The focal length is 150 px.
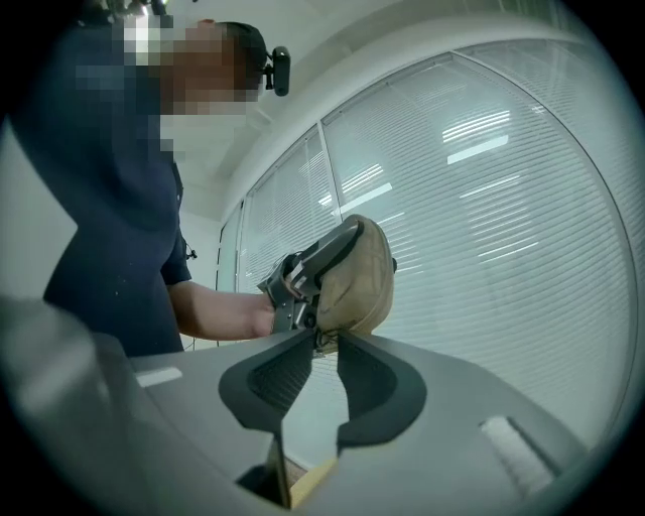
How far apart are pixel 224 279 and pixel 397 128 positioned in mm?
2072

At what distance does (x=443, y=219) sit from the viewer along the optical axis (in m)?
0.399

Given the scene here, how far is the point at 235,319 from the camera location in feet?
0.666

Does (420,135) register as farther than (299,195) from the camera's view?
No

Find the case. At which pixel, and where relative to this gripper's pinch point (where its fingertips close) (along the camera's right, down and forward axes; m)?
[367,276], offset (0.045, -0.035, 0.021)

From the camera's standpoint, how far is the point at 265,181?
130.7 centimetres

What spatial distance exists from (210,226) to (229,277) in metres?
1.093

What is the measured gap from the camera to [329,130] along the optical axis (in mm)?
844

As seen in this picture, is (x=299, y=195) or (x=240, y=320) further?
(x=299, y=195)

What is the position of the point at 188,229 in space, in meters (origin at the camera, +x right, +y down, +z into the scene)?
(-1.937, -0.380, 1.754)

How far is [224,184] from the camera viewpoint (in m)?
2.233

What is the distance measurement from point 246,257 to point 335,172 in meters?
1.007

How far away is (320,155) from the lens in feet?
2.764

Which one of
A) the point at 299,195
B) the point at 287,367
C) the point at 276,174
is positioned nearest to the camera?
the point at 287,367

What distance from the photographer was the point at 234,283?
131.7 cm

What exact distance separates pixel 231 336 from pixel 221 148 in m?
2.687

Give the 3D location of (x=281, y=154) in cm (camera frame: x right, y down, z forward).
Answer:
(-35.4, -85.3, 112.4)

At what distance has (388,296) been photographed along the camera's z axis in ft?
0.423
